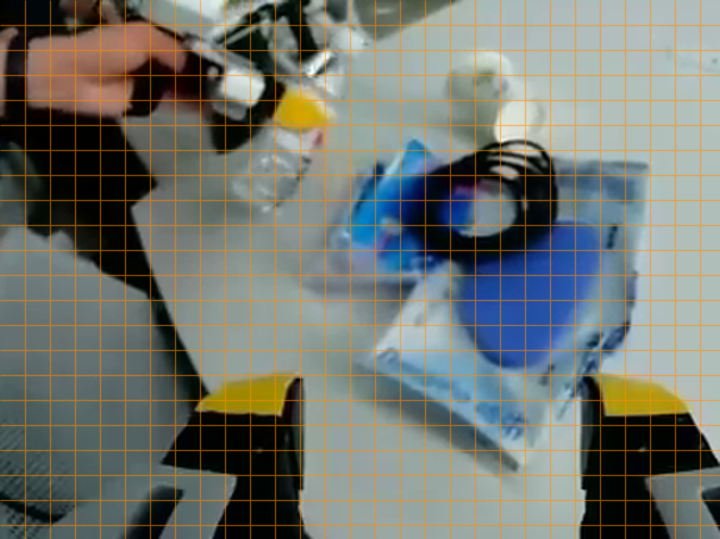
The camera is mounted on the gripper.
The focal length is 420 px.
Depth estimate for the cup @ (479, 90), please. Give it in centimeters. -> The cup @ (479, 90) sits about 32.6 centimeters away.
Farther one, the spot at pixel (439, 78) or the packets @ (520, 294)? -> the spot at pixel (439, 78)
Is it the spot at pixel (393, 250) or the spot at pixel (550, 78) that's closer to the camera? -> The spot at pixel (393, 250), by the look of it.
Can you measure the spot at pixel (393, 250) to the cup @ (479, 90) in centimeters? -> 16.7 centimeters or so.
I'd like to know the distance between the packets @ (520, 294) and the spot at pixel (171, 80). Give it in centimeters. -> My estimate is 30.2 centimeters.
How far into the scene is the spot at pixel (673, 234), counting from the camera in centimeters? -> Looks like 22.3 centimeters.
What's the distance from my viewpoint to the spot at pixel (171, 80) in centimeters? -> Maybe 28.9 centimeters.
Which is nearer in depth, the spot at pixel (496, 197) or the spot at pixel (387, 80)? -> The spot at pixel (496, 197) is closer to the camera.
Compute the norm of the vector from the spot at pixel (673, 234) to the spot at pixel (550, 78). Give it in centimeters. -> That's roughly 25.8 centimeters.
